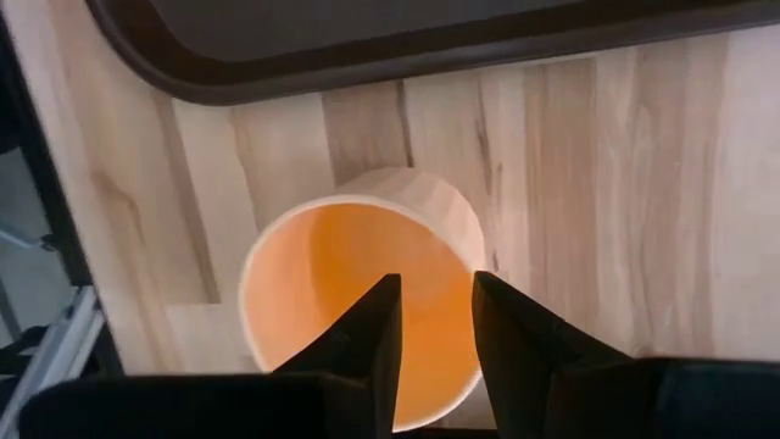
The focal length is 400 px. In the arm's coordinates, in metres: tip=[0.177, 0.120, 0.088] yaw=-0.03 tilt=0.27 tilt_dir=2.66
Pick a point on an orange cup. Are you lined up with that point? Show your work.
Orange cup: at (396, 224)
Where the gripper would land: (462, 217)
Gap right in the picture ≈ -0.034 m
Gap up in the picture ≈ -0.007 m
Picture right, in the arm's axes = (cos(yaw), sin(yaw)) = (cos(-0.03), sin(-0.03)) = (1.000, -0.030)
Picture up, in the arm's axes = (-sin(yaw), cos(yaw)) = (0.030, 1.000)
Move = gap right × picture right + gap up × picture up = -0.034 × (1.000, -0.030) + (-0.007) × (0.030, 1.000) = (-0.034, -0.006) m
New position = tip + move = (0.177, 0.120) + (-0.034, -0.006) = (0.143, 0.114) m
Length of the move = √((-0.034)² + (-0.006)²) = 0.035 m
Lined up (within 0.02 m)? 0.035 ≥ 0.02, so no
